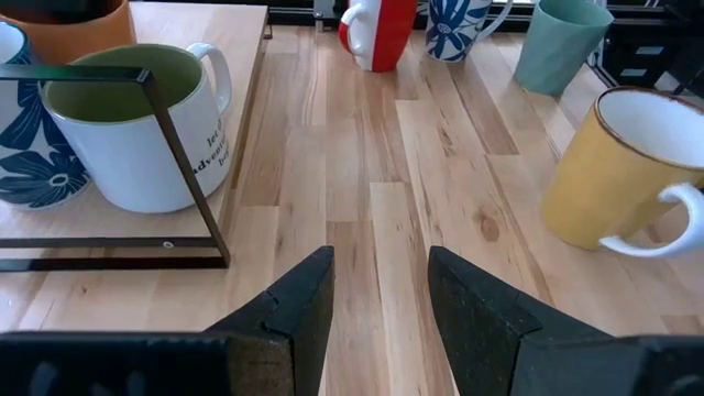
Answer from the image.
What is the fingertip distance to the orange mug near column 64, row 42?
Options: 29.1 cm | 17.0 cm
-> 29.1 cm
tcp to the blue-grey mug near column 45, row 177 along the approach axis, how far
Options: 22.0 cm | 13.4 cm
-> 13.4 cm
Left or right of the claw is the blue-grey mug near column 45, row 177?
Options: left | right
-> left
